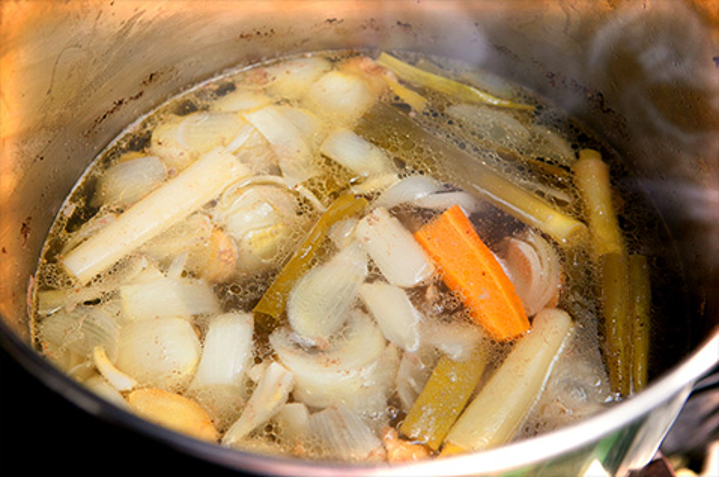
Please work out how wide the carrot piece located at column 474, row 274 is. I need it in inches. Answer in a sentence. -> It measures about 0.8 inches.
What distance separates the celery stalk piece located at column 468, row 173 from the camera, in inches? Answer in a sentence. -> Its depth is about 16.7 inches.
what is distance between the carrot piece located at column 474, row 274 and the celery stalk piece located at column 468, row 173
I need it in inches. Tell me briefly. -> Looks like 2.3 inches.
